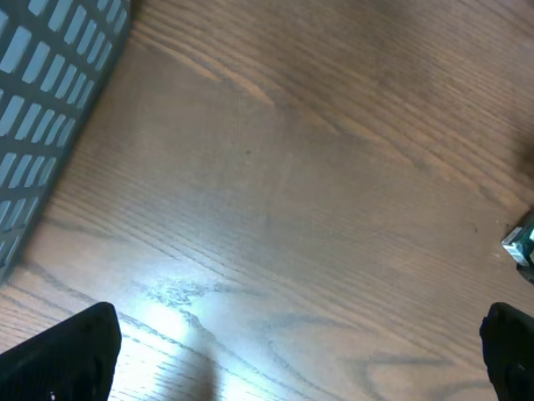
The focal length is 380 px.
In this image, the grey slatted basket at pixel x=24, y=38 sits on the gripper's left.
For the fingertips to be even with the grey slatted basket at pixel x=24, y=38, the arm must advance 6.1 inches.
